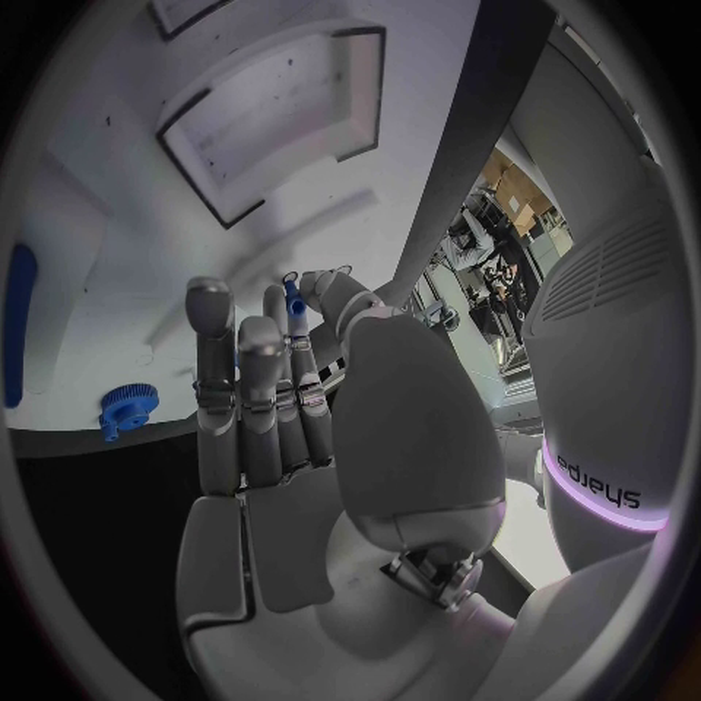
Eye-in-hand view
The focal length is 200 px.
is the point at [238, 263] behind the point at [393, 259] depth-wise No
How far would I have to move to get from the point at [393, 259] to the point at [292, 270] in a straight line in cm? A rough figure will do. Roughly 14 cm
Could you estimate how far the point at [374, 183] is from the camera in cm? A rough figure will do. Roughly 11 cm
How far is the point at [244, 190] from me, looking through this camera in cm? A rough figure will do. Roughly 5 cm
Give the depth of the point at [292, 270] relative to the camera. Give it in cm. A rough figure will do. Roughly 13 cm
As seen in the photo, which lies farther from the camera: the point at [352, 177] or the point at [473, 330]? The point at [473, 330]
